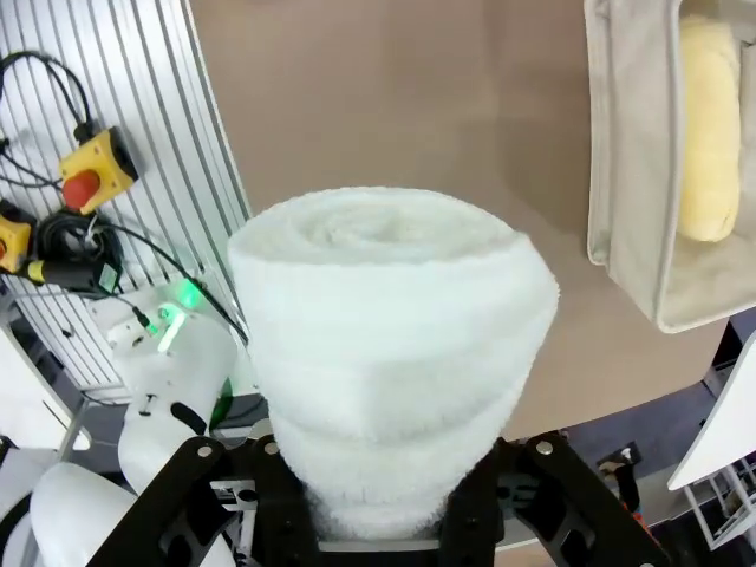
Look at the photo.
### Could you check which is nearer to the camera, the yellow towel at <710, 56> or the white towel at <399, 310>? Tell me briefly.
It looks like the white towel is nearer.

